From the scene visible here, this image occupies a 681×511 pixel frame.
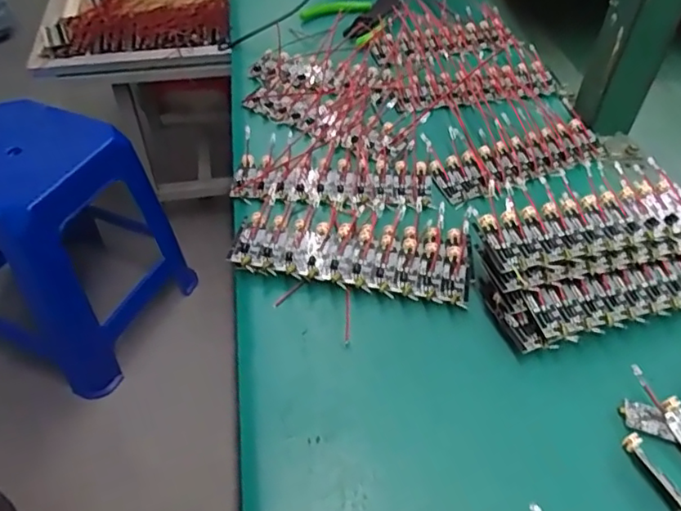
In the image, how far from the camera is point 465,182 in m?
0.462

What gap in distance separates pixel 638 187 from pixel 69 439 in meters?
1.179

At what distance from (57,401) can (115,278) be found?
0.281 metres

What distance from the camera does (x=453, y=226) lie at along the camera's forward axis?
42.1cm

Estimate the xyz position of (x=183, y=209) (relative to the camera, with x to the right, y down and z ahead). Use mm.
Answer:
(-422, -124, 1547)

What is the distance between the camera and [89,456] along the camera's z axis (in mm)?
1189

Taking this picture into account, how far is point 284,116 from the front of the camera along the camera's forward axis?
0.523m

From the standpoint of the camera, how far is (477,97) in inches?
21.29

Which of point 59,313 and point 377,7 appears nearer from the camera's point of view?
point 377,7

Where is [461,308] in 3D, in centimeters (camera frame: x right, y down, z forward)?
(7.9, 3.5, 37.5)

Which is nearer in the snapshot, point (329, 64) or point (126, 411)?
point (329, 64)

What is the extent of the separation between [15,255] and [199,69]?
485 millimetres

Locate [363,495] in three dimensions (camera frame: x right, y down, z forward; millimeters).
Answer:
(12, 125, 301)

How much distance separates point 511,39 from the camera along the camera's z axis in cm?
61.4

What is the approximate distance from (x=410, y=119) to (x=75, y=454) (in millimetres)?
1057

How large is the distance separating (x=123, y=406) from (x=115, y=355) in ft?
0.371

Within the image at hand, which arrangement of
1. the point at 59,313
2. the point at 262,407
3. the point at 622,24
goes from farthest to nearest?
the point at 59,313 > the point at 622,24 > the point at 262,407

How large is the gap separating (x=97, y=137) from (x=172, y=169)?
25.86 inches

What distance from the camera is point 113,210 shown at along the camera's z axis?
1.253 meters

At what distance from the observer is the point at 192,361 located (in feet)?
3.887

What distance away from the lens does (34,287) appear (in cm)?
106.7

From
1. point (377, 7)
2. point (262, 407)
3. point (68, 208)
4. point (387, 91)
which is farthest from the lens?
point (68, 208)

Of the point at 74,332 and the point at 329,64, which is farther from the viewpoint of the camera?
the point at 74,332
